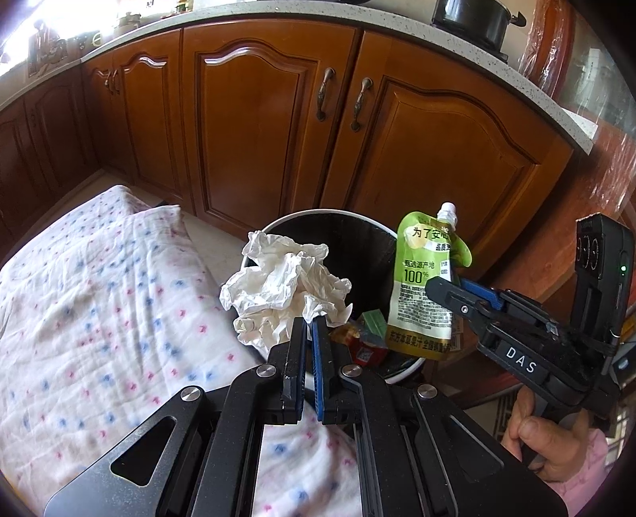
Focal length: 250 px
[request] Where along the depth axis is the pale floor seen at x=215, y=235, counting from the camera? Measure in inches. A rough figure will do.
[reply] 33 in
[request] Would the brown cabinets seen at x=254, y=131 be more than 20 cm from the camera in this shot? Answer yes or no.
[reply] yes
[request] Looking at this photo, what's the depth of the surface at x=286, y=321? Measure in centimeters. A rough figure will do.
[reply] 13 cm
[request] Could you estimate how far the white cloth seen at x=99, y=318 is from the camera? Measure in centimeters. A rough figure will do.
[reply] 17 cm
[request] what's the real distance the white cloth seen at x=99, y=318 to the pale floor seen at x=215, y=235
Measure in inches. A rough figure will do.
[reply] 27 in
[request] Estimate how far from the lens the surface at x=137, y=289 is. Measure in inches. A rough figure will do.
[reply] 8 in
